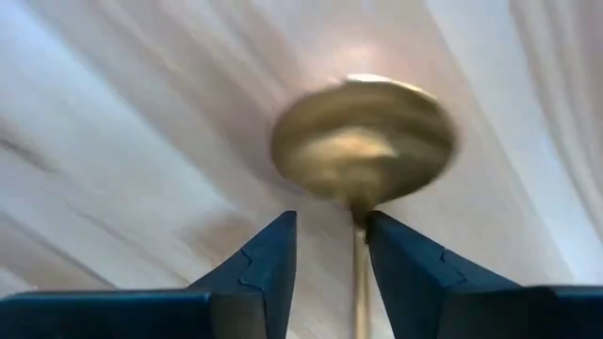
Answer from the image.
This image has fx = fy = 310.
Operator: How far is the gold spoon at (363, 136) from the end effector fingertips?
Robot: 0.033 metres
